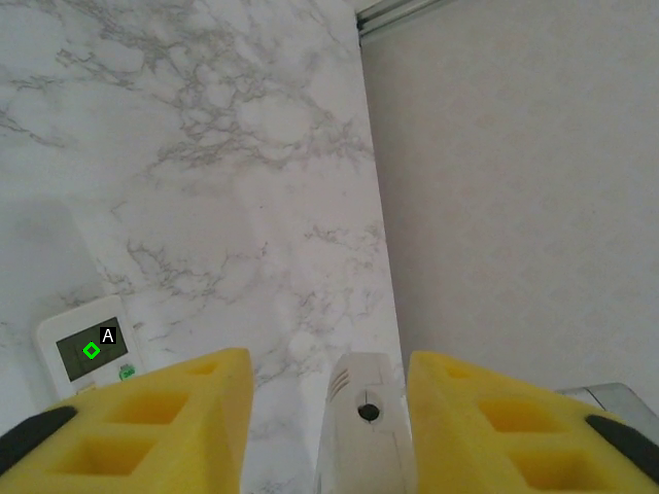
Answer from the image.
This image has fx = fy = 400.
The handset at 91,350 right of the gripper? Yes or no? no
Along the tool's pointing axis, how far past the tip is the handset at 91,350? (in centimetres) 11.6 cm
